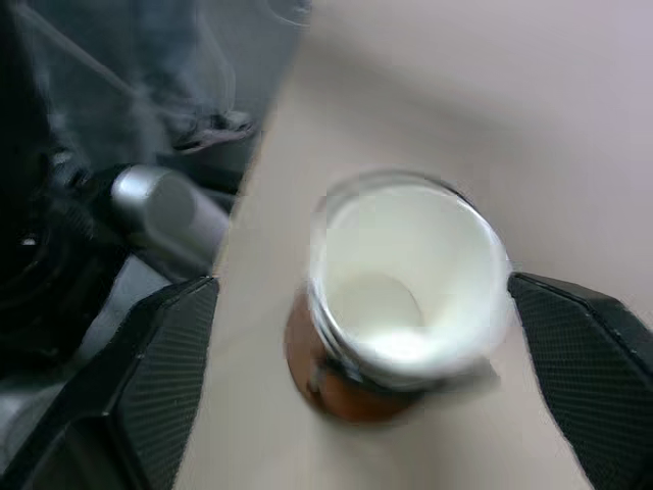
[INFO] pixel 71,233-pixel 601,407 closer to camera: Pixel 601,407.
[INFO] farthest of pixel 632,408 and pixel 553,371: Pixel 553,371.
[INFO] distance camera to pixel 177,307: 7.7 cm.
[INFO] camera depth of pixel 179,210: 47.7 cm.
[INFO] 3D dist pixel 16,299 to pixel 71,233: 7.3 cm.
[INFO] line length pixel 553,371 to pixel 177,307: 7.8 cm.
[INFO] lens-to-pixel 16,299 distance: 31.7 cm.
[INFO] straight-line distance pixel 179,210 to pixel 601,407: 46.7 cm.
